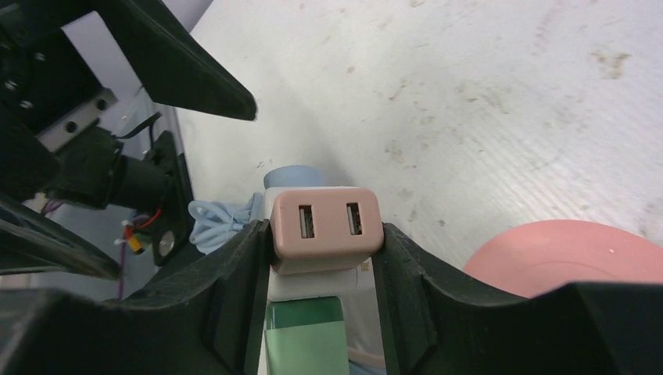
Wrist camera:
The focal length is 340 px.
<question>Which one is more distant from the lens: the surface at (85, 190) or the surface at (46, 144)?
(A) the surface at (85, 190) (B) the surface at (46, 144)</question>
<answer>A</answer>
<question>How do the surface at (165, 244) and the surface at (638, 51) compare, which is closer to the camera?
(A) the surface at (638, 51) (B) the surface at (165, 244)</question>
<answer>A</answer>
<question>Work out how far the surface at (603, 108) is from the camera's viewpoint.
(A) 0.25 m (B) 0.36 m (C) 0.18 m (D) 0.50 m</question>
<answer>C</answer>
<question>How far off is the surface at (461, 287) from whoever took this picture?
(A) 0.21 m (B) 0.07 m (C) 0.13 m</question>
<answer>B</answer>
